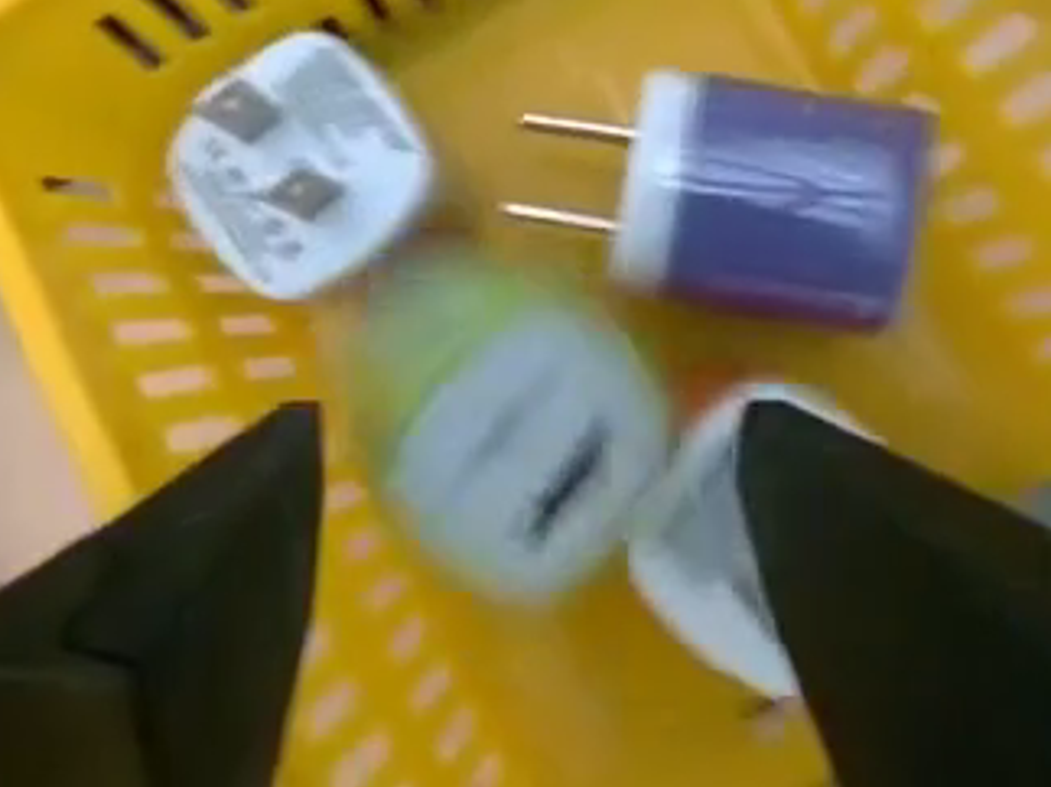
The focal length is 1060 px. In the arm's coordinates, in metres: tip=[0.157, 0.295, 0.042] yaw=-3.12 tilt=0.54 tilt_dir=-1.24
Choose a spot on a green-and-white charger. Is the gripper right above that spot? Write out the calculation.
Green-and-white charger: pixel (512, 437)
Spot straight below the gripper: (527, 436)
Error right in the image ≈ -0.001 m
Error up in the image ≈ 0.000 m
Image right, in the arm's axes = (cos(yaw), sin(yaw)) = (cos(-3.12), sin(-3.12)) = (-1.000, -0.022)
Image up, in the arm's axes = (-sin(yaw), cos(yaw)) = (0.022, -1.000)
Move = error right × image right + error up × image up = -0.001 × (-1.000, -0.022) + 0.000 × (0.022, -1.000) = (0.001, 0.000) m
Target = tip + move = (0.157, 0.295) + (0.001, 0.000) = (0.158, 0.295) m
Length of the move = √(0.001² + 0.000²) = 0.001 m
Lined up (within 0.02 m)? 0.001 < 0.02, so yes
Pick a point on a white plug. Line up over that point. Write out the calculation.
White plug: pixel (300, 170)
Spot straight below the gripper: (527, 436)
Error right in the image ≈ -0.024 m
Error up in the image ≈ 0.030 m
Image right, in the arm's axes = (cos(yaw), sin(yaw)) = (cos(-3.12), sin(-3.12)) = (-1.000, -0.022)
Image up, in the arm's axes = (-sin(yaw), cos(yaw)) = (0.022, -1.000)
Move = error right × image right + error up × image up = -0.024 × (-1.000, -0.022) + 0.030 × (0.022, -1.000) = (0.025, -0.029) m
Target = tip + move = (0.157, 0.295) + (0.025, -0.029) = (0.182, 0.266) m
Length of the move = √(0.025² + (-0.029)²) = 0.038 m
Lined up to begin with (within 0.02 m)? 0.038 ≥ 0.02, so no
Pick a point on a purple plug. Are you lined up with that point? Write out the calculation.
Purple plug: pixel (779, 196)
Spot straight below the gripper: (527, 436)
Error right in the image ≈ 0.029 m
Error up in the image ≈ 0.026 m
Image right, in the arm's axes = (cos(yaw), sin(yaw)) = (cos(-3.12), sin(-3.12)) = (-1.000, -0.022)
Image up, in the arm's axes = (-sin(yaw), cos(yaw)) = (0.022, -1.000)
Move = error right × image right + error up × image up = 0.029 × (-1.000, -0.022) + 0.026 × (0.022, -1.000) = (-0.028, -0.027) m
Target = tip + move = (0.157, 0.295) + (-0.028, -0.027) = (0.129, 0.268) m
Length of the move = √((-0.028)² + (-0.027)²) = 0.039 m
Lined up (within 0.02 m)? 0.039 ≥ 0.02, so no
